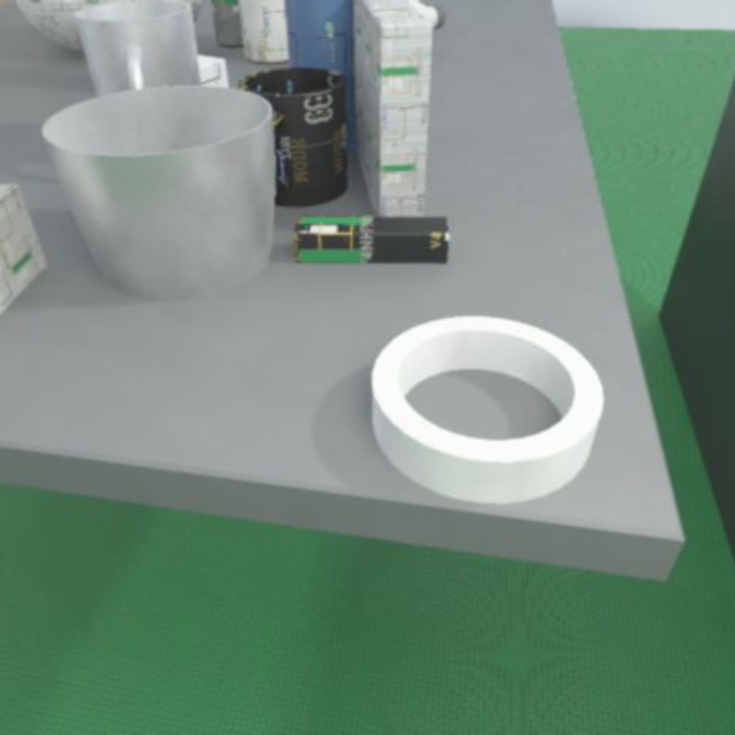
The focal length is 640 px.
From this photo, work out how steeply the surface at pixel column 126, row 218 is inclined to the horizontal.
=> 85°
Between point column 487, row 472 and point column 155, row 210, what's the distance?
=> 21.8 centimeters
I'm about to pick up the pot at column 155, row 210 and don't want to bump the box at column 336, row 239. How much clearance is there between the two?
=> 1.4 centimeters
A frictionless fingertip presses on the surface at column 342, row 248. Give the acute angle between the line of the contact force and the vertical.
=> 90°
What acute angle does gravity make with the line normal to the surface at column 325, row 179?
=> 88°
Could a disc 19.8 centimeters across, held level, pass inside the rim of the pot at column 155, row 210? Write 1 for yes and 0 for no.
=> 0
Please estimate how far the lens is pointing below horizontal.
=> 38°
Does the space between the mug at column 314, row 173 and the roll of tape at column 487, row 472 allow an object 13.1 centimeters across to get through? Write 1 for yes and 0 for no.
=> 1
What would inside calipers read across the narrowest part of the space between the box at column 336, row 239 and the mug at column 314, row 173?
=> 4.1 centimeters
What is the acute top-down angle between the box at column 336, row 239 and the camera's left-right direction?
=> 2°
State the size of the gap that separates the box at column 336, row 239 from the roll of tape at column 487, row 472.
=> 9.7 centimeters
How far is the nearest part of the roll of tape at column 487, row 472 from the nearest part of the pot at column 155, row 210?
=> 12.4 centimeters
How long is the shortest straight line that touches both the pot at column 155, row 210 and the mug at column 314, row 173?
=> 0.7 centimeters
